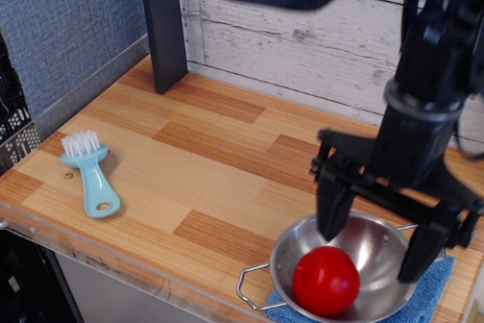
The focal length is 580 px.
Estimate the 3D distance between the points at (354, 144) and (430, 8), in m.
0.083
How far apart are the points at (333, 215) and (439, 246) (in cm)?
6.6
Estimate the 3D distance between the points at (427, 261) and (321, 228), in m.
0.069
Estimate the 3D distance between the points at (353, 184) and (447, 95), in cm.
8.2
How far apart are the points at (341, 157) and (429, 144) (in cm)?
6.1
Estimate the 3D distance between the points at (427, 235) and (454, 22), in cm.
11.0
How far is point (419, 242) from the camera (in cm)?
32.2
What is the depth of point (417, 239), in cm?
32.2
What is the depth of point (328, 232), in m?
0.362
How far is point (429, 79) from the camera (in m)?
0.275
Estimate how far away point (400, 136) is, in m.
0.301
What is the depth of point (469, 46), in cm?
26.5
